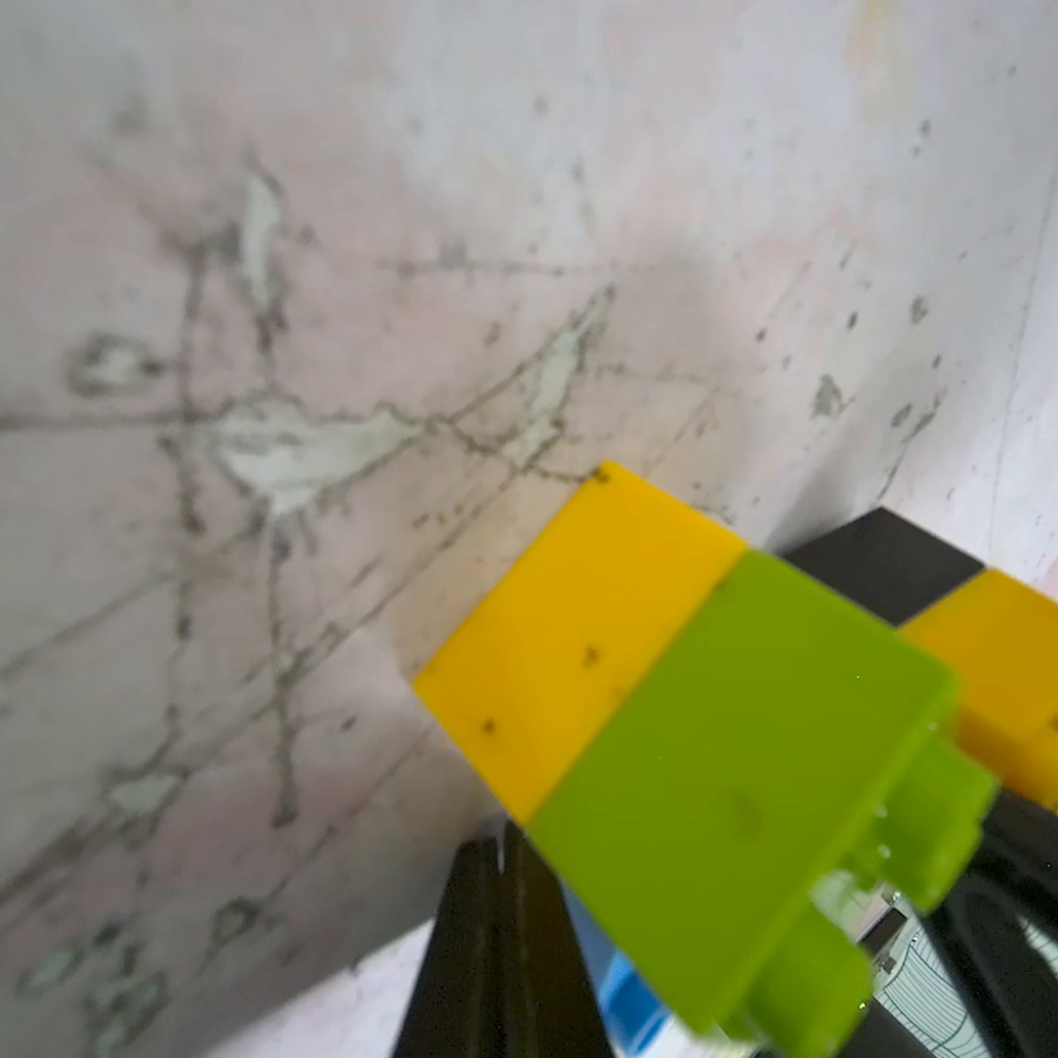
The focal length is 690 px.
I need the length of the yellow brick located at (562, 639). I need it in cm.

around 3.1 centimetres

